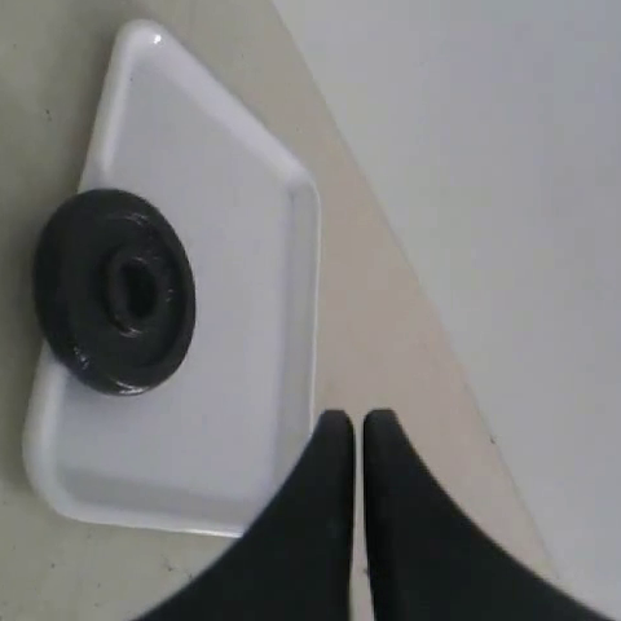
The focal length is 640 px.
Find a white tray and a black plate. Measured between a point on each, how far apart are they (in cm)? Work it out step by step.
White tray: pixel (237, 259), depth ≈ 40.1 cm
Black plate: pixel (115, 293), depth ≈ 27.4 cm
Gap in the image plane ≈ 3.3 cm
Depth gap = 40.1 - 27.4 = 12.7 cm
Distance = sqrt(gap in the image plane^2 + depth gap^2) = sqrt(3.3^2 + 12.7^2) = 13.1 cm
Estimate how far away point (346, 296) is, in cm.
52.7
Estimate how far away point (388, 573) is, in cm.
6.9
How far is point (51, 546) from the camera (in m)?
0.25
